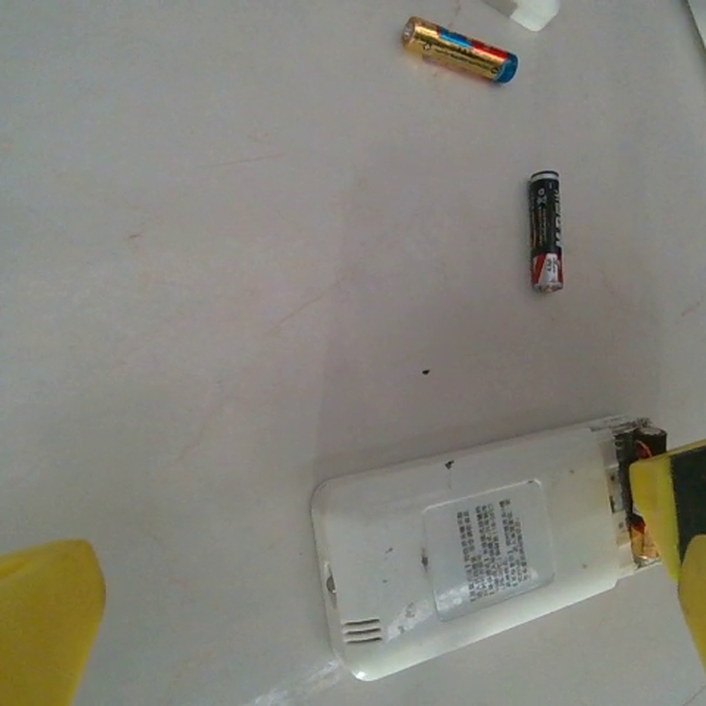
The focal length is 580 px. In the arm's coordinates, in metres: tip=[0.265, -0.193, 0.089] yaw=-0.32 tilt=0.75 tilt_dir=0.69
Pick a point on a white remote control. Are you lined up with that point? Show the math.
White remote control: at (477, 555)
Spot straight below the gripper: (272, 520)
Error right in the image ≈ 0.054 m
Error up in the image ≈ -0.011 m
Image right, in the arm's axes = (cos(yaw), sin(yaw)) = (cos(-0.32), sin(-0.32)) = (0.949, -0.315)
Image up, in the arm's axes = (-sin(yaw), cos(yaw)) = (0.315, 0.949)
Move = error right * image right + error up * image up = 0.054 * (0.949, -0.315) + (-0.011) * (0.315, 0.949) = (0.048, -0.027) m
New position = tip + move = (0.265, -0.193) + (0.048, -0.027) = (0.313, -0.220) m
Distance to move = sqrt(0.048^2 + (-0.027)^2) = 0.055 m
Lined up (within 0.02 m)? 0.055 >= 0.02, so no
